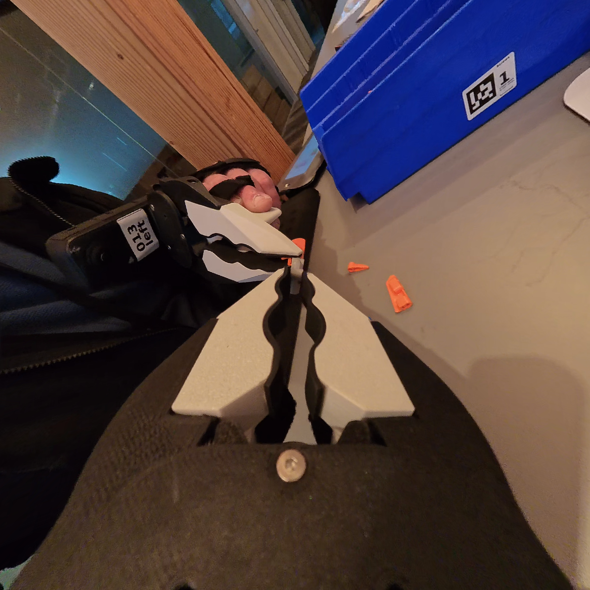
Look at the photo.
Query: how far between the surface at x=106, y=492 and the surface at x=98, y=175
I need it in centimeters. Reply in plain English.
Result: approx 301.5 cm
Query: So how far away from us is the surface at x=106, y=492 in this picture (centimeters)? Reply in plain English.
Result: Estimated at 4.9 cm.
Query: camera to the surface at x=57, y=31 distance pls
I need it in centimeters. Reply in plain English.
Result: It's roughly 47.3 cm from the lens.
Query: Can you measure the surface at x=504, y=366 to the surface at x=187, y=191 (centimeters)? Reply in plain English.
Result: Somewhere around 24.1 cm.
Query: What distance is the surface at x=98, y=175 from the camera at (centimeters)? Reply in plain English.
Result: I'd say 223.9 cm.
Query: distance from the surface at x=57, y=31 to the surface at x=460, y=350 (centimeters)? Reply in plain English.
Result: roughly 83.9 cm
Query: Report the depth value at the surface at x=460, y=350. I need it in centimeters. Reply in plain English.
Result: That's 16.7 cm.
